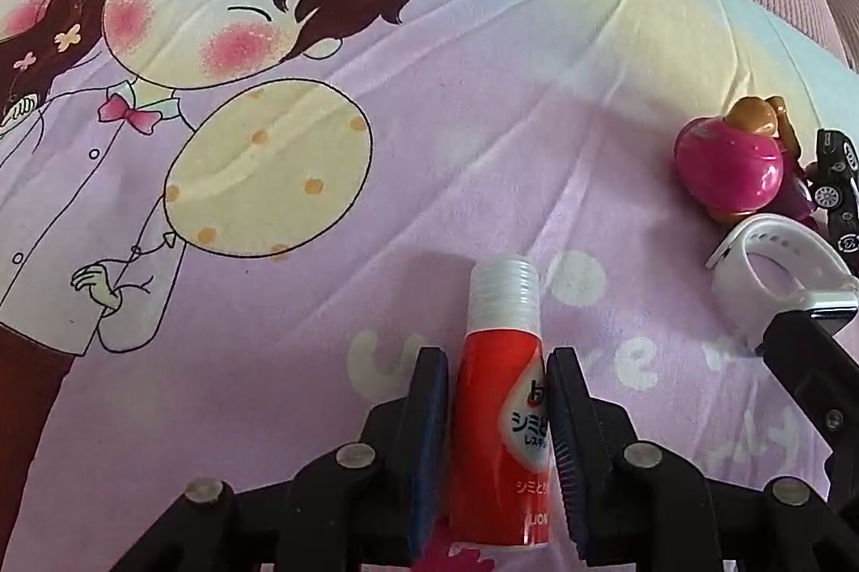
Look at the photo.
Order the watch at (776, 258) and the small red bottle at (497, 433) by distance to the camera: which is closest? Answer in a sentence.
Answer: It's the small red bottle.
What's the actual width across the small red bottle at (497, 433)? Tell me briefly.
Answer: roughly 21mm
